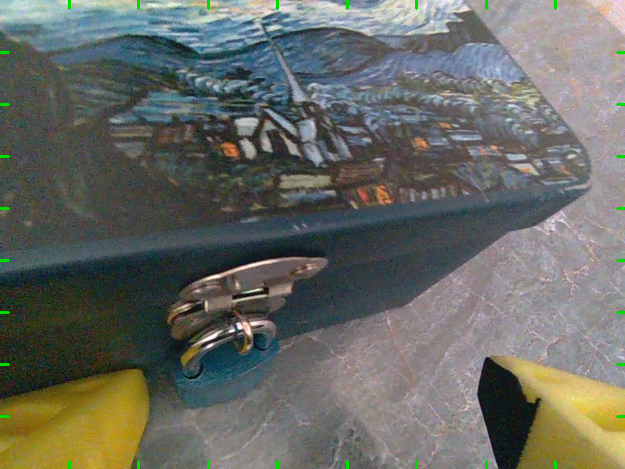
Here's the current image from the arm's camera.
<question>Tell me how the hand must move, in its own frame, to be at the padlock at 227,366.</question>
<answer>Left 1.9 cm; up 0.9 cm; back 0.6 cm</answer>
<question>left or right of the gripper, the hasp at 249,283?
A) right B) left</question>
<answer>B</answer>
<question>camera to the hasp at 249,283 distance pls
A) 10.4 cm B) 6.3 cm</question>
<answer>B</answer>
